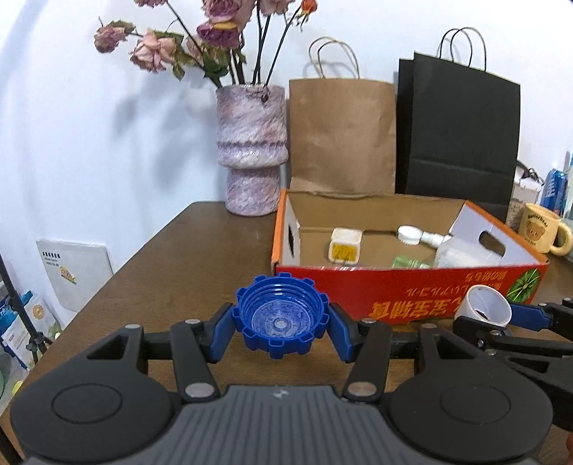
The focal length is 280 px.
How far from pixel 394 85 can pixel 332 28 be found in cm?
18.1

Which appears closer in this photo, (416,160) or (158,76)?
(416,160)

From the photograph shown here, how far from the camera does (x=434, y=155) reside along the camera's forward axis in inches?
17.62

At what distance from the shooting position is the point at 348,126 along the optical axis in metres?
0.494

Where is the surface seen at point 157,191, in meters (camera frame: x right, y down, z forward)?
(-0.333, -0.109, 0.657)

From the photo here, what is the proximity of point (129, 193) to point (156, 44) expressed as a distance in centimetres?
46.2

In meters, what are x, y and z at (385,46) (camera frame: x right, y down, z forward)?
(0.213, -0.400, 0.468)

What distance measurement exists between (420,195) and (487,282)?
27.8cm

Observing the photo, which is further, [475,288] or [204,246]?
[204,246]

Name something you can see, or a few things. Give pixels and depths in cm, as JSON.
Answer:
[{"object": "brown paper bag", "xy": [341, 134], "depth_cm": 50.1}, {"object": "black paper bag", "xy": [458, 134], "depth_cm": 42.5}, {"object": "red cardboard box", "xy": [406, 290], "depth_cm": 23.4}, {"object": "brown table", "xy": [180, 253], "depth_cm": 39.4}, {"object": "blue ridged bottle cap", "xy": [282, 315], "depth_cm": 15.4}, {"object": "marbled vase", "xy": [251, 149], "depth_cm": 46.6}]

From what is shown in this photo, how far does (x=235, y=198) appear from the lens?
0.528m

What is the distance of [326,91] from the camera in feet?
1.587

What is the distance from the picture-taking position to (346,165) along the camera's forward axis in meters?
0.516

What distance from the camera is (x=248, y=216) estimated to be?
0.531 meters

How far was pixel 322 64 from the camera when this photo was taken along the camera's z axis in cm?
50.4

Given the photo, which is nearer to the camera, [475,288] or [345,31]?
[475,288]

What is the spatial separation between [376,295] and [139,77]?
27.40 inches

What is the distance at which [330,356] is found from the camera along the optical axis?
0.226m
